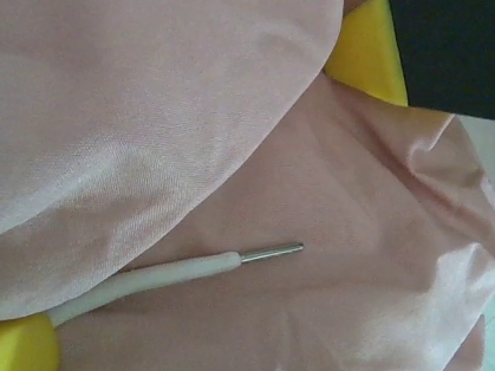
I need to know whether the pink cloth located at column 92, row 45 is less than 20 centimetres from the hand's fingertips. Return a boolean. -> true
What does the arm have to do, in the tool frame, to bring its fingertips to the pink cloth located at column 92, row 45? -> left 3.5 centimetres, up 5.5 centimetres, forward 1.6 centimetres
